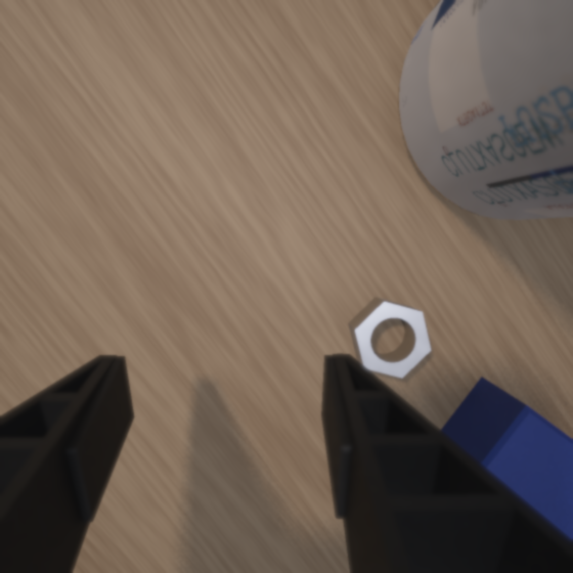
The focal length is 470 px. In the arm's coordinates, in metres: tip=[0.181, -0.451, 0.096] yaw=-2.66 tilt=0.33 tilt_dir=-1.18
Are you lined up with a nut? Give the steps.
Nut: pixel (406, 349)
Where the gripper would land: (235, 346)
Error right in the image ≈ 0.050 m
Error up in the image ≈ 0.000 m
Image right, in the arm's axes = (cos(yaw), sin(yaw)) = (cos(-2.66), sin(-2.66)) = (-0.886, -0.463)
Image up, in the arm's axes = (-sin(yaw), cos(yaw)) = (0.463, -0.886)
Move = error right * image right + error up * image up = 0.050 * (-0.886, -0.463) + 0.000 * (0.463, -0.886) = (-0.044, -0.023) m
Goal = tip + move = (0.181, -0.451) + (-0.044, -0.023) = (0.137, -0.474) m
Distance to move = sqrt((-0.044)^2 + (-0.023)^2) = 0.050 m
Lined up (within 0.02 m)? 0.050 >= 0.02, so no
